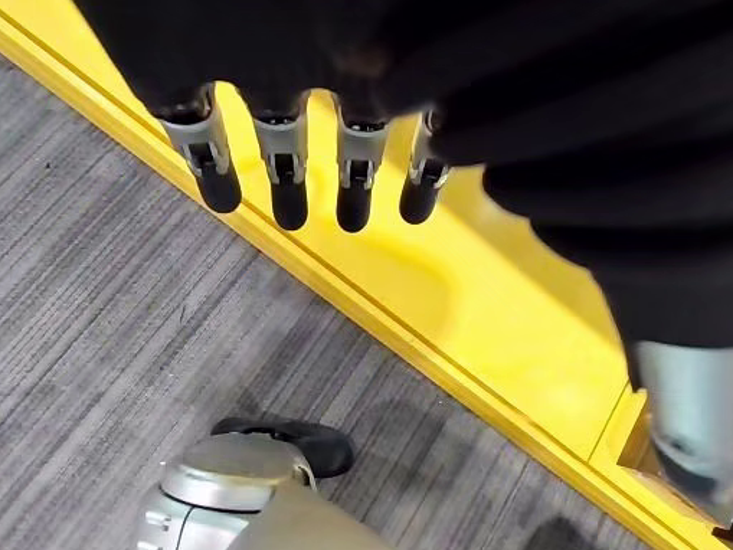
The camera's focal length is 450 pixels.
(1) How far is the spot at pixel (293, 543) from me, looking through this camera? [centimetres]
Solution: approximately 17.3 cm
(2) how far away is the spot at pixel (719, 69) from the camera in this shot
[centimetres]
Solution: approximately 4.8 cm
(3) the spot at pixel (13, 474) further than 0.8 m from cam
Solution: no
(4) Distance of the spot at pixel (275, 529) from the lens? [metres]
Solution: approximately 0.191 m
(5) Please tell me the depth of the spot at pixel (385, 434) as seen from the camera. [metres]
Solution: approximately 0.574 m
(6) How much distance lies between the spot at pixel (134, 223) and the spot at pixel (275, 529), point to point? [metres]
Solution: approximately 0.479 m
